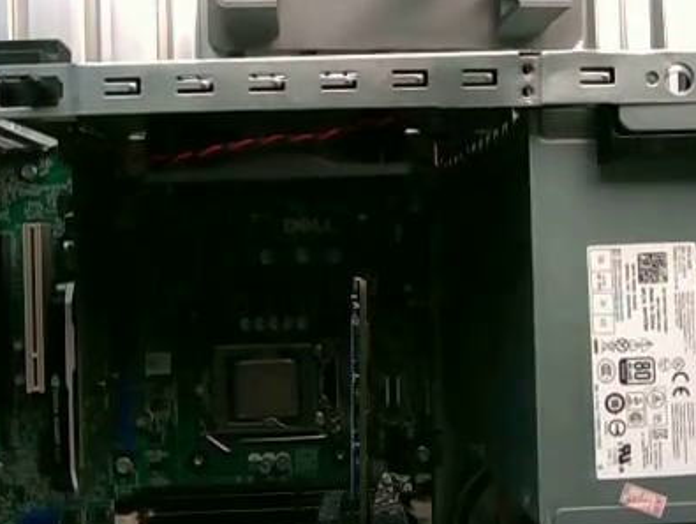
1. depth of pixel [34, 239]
It's roughly 13.6 inches from the lens.
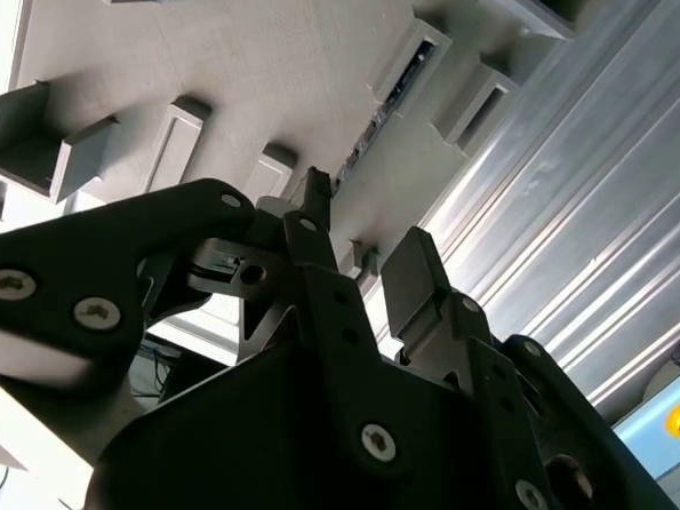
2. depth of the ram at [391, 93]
It's roughly 7.5 inches from the lens.
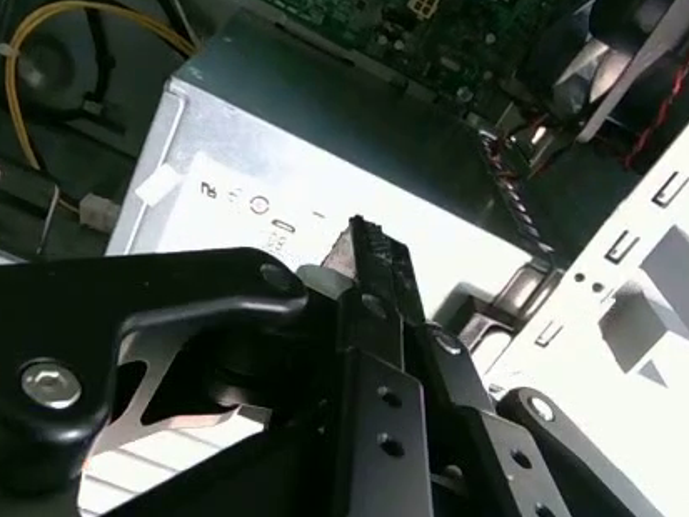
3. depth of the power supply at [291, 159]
It's roughly 8.3 inches from the lens.
